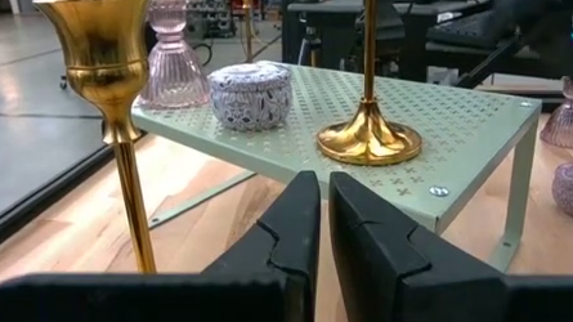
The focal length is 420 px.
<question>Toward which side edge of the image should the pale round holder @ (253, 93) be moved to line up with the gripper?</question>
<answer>Right.</answer>
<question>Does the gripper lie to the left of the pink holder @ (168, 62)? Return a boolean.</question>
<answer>False</answer>
